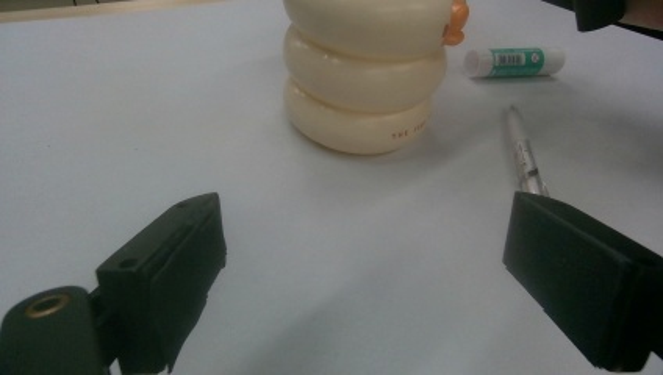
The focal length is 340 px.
- is point (x=282, y=330) closer than 70 millimetres to the camera
Yes or no?
- no
- Is distance camera to point (x=96, y=27) smaller than 200 millimetres? Yes or no?
- no
- point (x=299, y=339) vs point (x=86, y=192), which is further away
- point (x=86, y=192)
- Where along the depth axis is point (x=330, y=150), counting from the camera? A rough figure will do.
- about 225 millimetres
- How far does the camera sit from point (x=326, y=119)? A rough figure will do.
- about 204 millimetres
- I'd like the distance from the camera to point (x=336, y=38). A rough figure will do.
- about 168 millimetres
- Please estimate how far point (x=326, y=119) lies from point (x=96, y=27). A rough figure will do.
- about 269 millimetres
